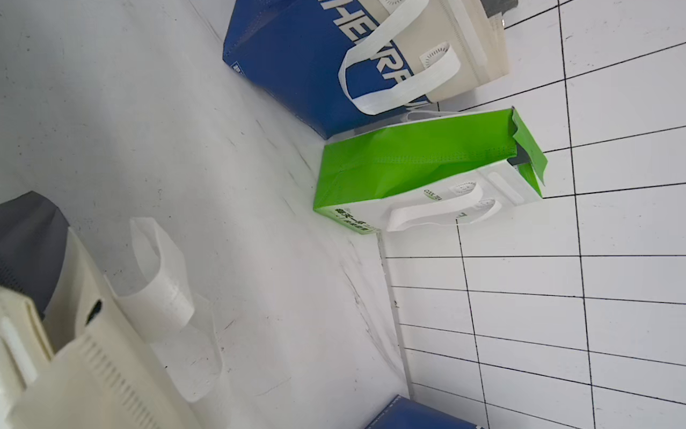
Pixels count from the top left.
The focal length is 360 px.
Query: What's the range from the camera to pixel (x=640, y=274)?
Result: 48.5 centimetres
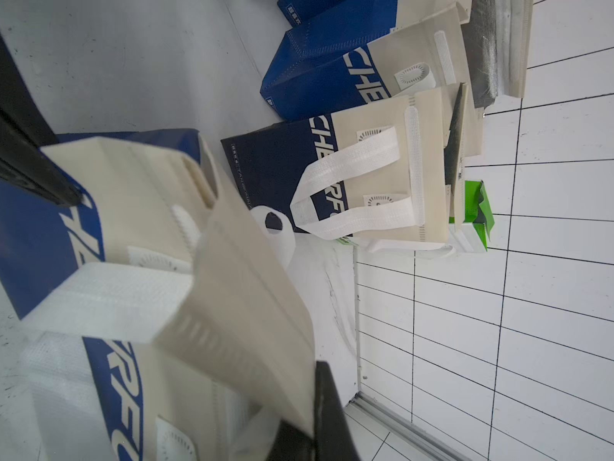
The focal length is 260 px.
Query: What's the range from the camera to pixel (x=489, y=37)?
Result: 30.1 centimetres
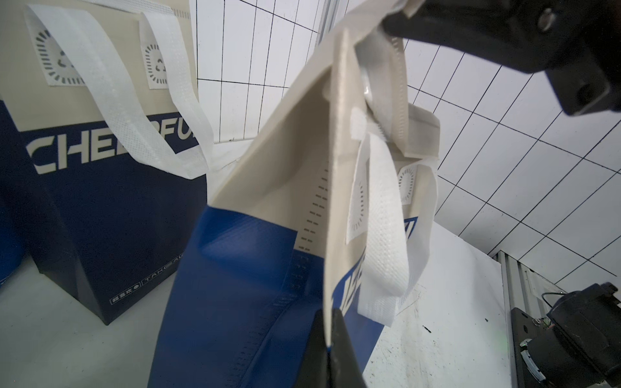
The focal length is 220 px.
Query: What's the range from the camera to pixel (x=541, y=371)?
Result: 31.3 centimetres
